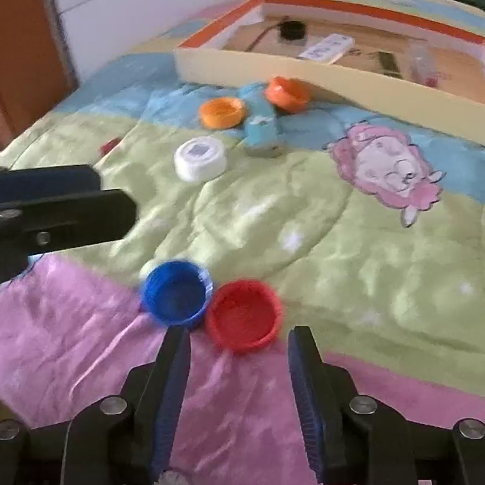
Is the blue cap at pixel x=175, y=292 too wide for gripper fingers that max out at 7 cm? Return a boolean.
false
How must the blue cap at pixel x=175, y=292 translate in the camera frame (left/right, up/down, forward/back) to arrive where the red cap at pixel x=244, y=315 is? Give it in cm. Round it.
3 cm right / 1 cm down / 1 cm back
